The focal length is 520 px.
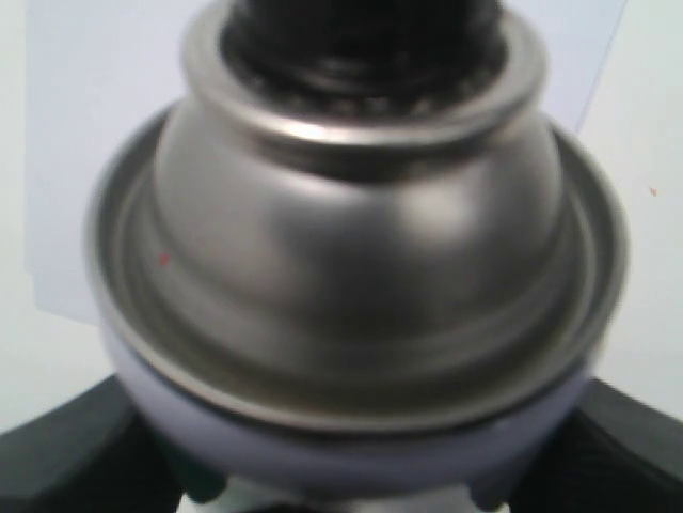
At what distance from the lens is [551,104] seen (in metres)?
0.171

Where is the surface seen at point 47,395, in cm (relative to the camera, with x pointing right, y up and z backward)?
(-14.7, -8.2, -26.8)

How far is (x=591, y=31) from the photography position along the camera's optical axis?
0.531 feet

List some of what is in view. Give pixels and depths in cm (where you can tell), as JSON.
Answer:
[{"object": "nozzle", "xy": [363, 27]}, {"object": "paper", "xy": [95, 106], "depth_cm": 20.9}, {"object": "spray can", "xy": [363, 246]}]

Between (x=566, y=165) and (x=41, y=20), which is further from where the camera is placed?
(x=41, y=20)

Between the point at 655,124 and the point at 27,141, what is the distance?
0.236 meters

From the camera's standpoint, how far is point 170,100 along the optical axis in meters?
0.200

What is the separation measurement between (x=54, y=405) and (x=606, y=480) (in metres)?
0.273

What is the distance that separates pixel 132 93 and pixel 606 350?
202 millimetres

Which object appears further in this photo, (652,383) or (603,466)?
(652,383)

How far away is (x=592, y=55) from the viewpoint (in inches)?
6.45

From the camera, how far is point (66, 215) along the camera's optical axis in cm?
23.0

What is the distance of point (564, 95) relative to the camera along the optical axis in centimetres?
16.9

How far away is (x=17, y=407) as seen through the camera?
27.5 centimetres

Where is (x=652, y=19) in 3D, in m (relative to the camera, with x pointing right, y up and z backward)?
(0.093, 0.063, -0.158)

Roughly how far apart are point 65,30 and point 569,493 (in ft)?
0.710

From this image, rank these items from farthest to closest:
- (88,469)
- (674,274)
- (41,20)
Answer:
(41,20), (674,274), (88,469)

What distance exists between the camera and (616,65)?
164 millimetres
